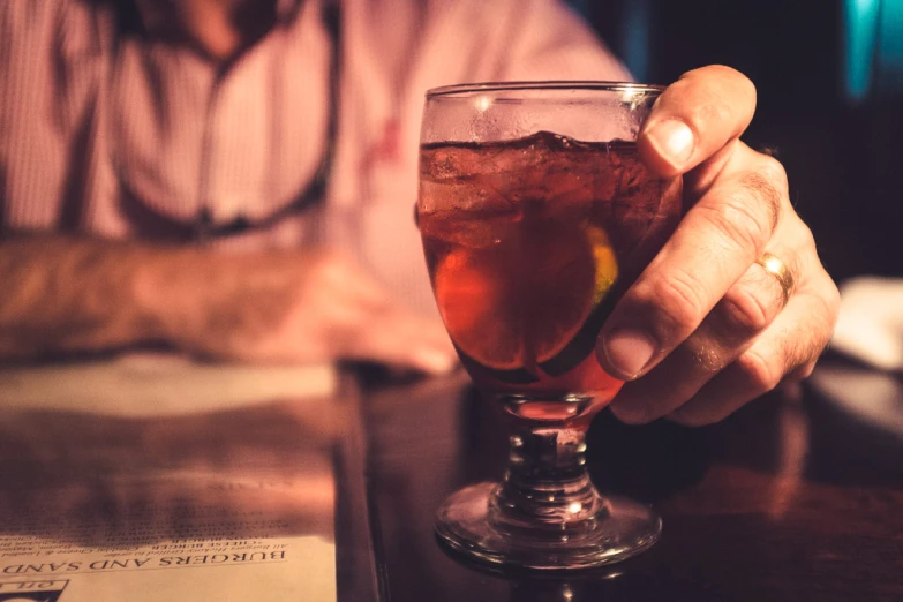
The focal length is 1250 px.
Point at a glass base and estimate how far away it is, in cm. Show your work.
Pixel: (542, 554)
Edge pixels: (436, 533), (655, 540)
Span in the image = √((655 - 436)² + (540 - 533)²) = 219 px
True span ≈ 6.5 cm
Depth = focal length × true span / span in the image = 1250 × 6.5 / 219 = 37.1 cm
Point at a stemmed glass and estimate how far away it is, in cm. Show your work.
Pixel: (539, 296)
Edge pixels: (535, 82), (546, 570)
Span in the image = √((546 - 535)² + (570 - 82)²) = 488 px
True span ≈ 14.7 cm
Depth = focal length × true span / span in the image = 1250 × 14.7 / 488 = 37.7 cm
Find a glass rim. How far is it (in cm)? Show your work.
Pixel: (546, 87)
Edge pixels: (426, 93), (666, 87)
Span in the image = √((666 - 426)² + (93 - 87)²) = 240 px
True span ≈ 7.1 cm
Depth = focal length × true span / span in the image = 1250 × 7.1 / 240 = 37.0 cm
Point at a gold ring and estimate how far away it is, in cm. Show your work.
Pixel: (779, 272)
Edge pixels: (765, 254), (792, 292)
Span in the image = √((792 - 765)² + (292 - 254)²) = 47 px
True span ≈ 1.6 cm
Depth = focal length × true span / span in the image = 1250 × 1.6 / 47 = 42.6 cm
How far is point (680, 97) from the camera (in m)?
0.379
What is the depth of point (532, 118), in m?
0.370
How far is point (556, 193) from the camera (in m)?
0.365
